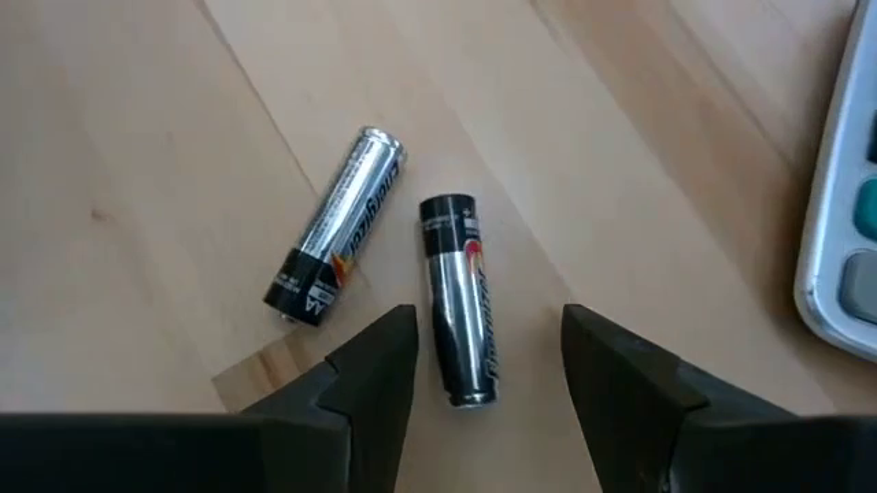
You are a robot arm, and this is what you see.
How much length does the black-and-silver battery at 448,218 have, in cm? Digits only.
4.9

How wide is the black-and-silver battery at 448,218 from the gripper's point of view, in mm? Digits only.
13

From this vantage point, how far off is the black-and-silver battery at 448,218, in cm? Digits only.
10.5

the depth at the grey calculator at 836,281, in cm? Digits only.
11.1

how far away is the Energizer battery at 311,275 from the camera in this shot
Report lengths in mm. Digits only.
98

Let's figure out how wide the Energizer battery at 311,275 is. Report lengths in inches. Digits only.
0.5

